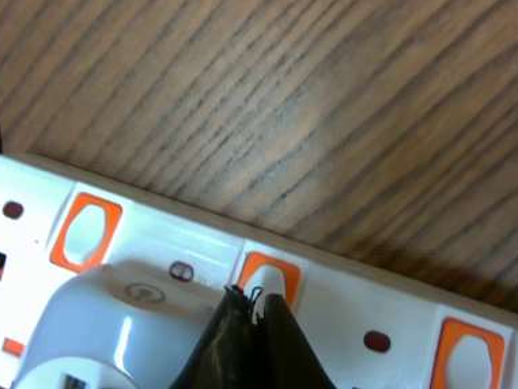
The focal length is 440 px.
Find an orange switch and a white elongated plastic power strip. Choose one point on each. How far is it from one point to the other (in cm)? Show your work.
Orange switch: at (469, 359), depth: about 11.2 cm
White elongated plastic power strip: at (37, 221), depth: about 12.9 cm
Difference in the image plane: about 12.4 cm
Depth difference = 12.9 - 11.2 = 1.7 cm
Distance = sqrt(difference in the image plane^2 + depth difference^2) = sqrt(12.4^2 + 1.7^2) = 12.5 cm
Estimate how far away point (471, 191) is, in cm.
13.4
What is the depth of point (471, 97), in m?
0.134
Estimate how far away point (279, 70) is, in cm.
14.4
